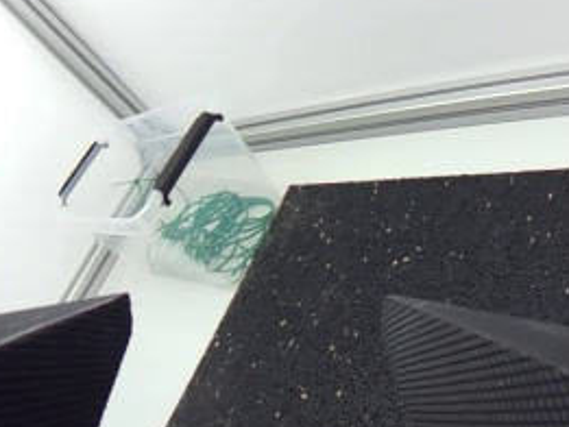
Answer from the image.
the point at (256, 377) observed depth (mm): 479
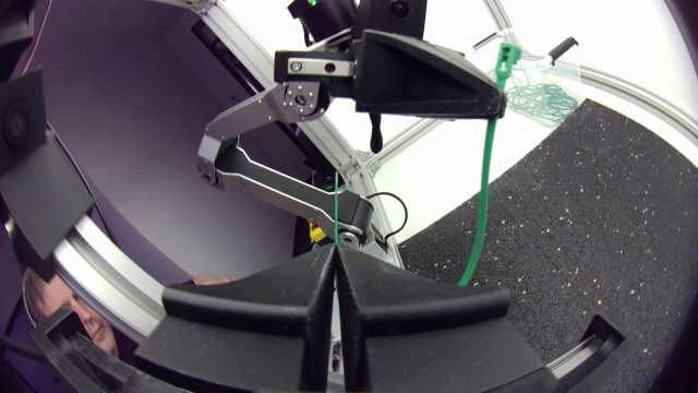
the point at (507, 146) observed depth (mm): 461
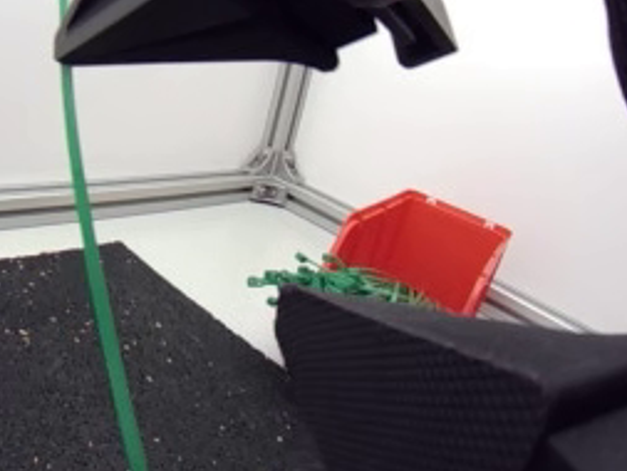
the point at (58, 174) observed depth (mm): 627
